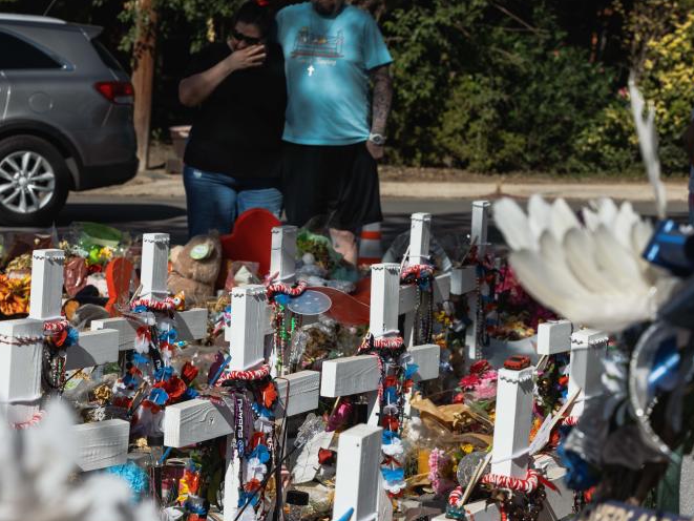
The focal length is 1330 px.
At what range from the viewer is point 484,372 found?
13.6 feet

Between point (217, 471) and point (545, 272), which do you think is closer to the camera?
point (545, 272)

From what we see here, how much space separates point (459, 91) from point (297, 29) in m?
11.9

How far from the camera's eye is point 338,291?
4142mm

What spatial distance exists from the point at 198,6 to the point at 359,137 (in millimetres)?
10410

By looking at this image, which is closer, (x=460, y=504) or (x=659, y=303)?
(x=659, y=303)

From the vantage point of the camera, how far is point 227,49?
215 inches

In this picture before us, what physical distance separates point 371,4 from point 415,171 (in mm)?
2165

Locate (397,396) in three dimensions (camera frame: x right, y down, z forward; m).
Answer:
(0.13, 0.36, 3.53)

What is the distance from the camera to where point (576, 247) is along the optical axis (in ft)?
4.58

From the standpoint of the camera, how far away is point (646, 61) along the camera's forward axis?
59.7 feet

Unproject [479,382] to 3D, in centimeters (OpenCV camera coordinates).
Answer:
(39, 36, 393)

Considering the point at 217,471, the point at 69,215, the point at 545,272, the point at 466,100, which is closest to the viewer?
the point at 545,272

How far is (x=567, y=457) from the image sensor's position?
65.2 inches

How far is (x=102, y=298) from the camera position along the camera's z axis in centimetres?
452

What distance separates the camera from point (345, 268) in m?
4.75

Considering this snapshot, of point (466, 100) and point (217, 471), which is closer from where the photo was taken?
point (217, 471)

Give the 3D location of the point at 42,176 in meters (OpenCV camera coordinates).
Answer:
(-2.18, -0.60, 9.47)

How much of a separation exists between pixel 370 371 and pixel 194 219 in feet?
7.33

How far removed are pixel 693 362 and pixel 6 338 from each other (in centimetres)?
177

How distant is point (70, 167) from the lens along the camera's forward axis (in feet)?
31.6

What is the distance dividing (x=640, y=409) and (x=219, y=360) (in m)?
2.08

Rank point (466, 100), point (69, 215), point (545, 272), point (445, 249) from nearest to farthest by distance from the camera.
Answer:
point (545, 272)
point (445, 249)
point (69, 215)
point (466, 100)
